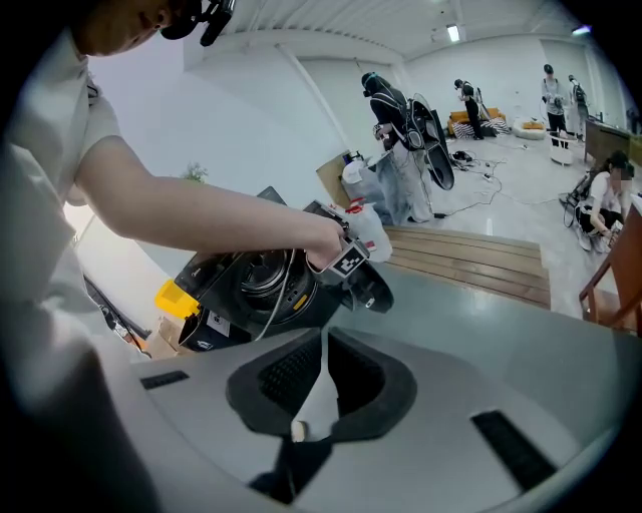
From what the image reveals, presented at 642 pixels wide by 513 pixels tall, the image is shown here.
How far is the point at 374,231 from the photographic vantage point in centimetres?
105.5

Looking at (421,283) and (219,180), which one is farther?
(219,180)

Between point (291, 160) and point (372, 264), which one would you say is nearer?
point (372, 264)

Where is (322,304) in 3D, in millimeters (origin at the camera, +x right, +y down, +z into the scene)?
(-10, 299, 913)

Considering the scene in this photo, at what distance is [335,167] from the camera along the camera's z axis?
160.7cm

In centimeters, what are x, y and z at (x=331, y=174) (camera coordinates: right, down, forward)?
(8.4, -91.6, 159.9)

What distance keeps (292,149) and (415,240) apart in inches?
56.59

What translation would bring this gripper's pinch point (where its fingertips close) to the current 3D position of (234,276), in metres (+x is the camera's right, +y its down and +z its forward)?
(-0.368, 0.032, 0.473)

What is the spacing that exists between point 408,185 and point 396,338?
1.436m

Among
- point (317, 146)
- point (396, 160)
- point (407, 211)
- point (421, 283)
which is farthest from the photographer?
point (407, 211)

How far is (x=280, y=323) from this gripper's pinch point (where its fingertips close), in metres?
0.784

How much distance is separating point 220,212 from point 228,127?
1.484m

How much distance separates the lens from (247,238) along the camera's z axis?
0.154m

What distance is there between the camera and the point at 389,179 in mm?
1409

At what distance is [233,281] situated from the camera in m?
0.582

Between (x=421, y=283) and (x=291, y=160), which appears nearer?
(x=421, y=283)

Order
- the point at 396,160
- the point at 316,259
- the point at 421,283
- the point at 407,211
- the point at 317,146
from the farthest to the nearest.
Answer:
the point at 407,211 → the point at 317,146 → the point at 396,160 → the point at 421,283 → the point at 316,259

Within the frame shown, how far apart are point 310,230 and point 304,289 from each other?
0.692 metres

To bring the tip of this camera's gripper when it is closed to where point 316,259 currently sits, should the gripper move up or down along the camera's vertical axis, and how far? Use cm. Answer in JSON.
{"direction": "up", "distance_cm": 4.8}

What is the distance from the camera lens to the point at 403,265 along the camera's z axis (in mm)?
1044

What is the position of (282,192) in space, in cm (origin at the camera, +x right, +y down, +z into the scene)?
(-39.0, -59.0, 133.8)

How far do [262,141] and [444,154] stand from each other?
5.448 ft

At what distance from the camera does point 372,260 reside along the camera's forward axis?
115.8 cm

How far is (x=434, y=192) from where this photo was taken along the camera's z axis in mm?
1707

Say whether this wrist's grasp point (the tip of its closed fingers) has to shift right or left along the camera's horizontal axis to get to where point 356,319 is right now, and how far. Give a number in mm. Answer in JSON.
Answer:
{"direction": "right", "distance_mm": 206}

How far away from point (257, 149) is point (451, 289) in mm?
1761

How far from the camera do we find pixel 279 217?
0.550 feet
